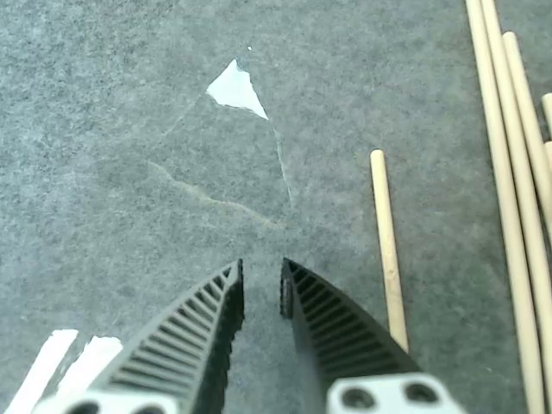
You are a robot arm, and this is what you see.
camera to the spot at 222,80 longer than camera to the spot at 159,355? Write 1 for yes and 0 for no.
1
depth of the spot at 182,142
Tell me briefly.
I'd estimate 16.6cm.
Depth of the spot at 143,247 from the viewer? Tell me briefly.
15.4cm.
Can you estimate how far the spot at 316,111 is from the spot at 104,59? Tell me briefly.
My estimate is 10.0cm.
Please tell me the depth of the spot at 316,111 as seen from the camera. Tell me briefly.
Close to 16.8cm.
what is distance of the spot at 116,55 to the camera
Tell me briefly.
It's roughly 17.9cm from the lens.
Could you tell me how far apart the spot at 222,80 and the spot at 116,55 really are? Tell me briefly.
Roughly 5.1cm.
